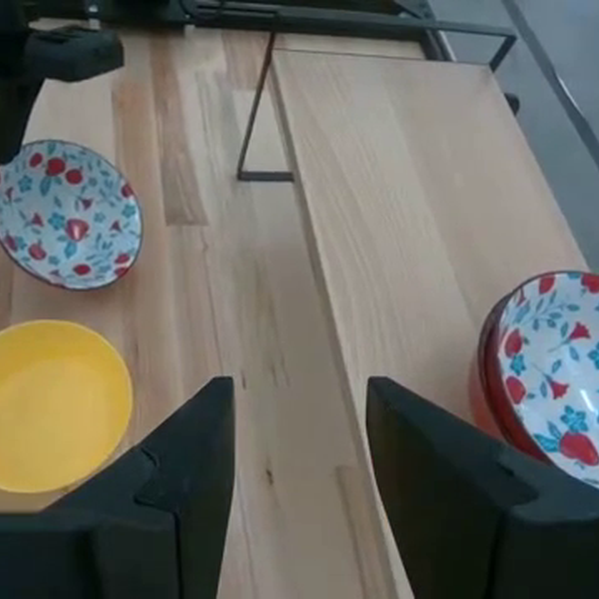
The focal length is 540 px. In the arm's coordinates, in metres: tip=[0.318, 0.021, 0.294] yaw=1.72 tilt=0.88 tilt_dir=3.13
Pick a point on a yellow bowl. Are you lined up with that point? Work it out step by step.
Yellow bowl: pixel (39, 400)
Spot straight below the gripper: (174, 537)
Gap right in the picture ≈ -0.107 m
Gap up in the picture ≈ 0.092 m
Picture right, in the arm's axes = (cos(yaw), sin(yaw)) = (cos(1.72), sin(1.72)) = (-0.149, 0.989)
Picture up, in the arm's axes = (-sin(yaw), cos(yaw)) = (-0.989, -0.149)
Move = gap right × picture right + gap up × picture up = -0.107 × (-0.149, 0.989) + 0.092 × (-0.989, -0.149) = (-0.075, -0.120) m
New position = tip + move = (0.318, 0.021) + (-0.075, -0.120) = (0.243, -0.099) m
Distance to move = √((-0.075)² + (-0.120)²) = 0.142 m
Lined up (within 0.02 m)? 0.142 ≥ 0.02, so no
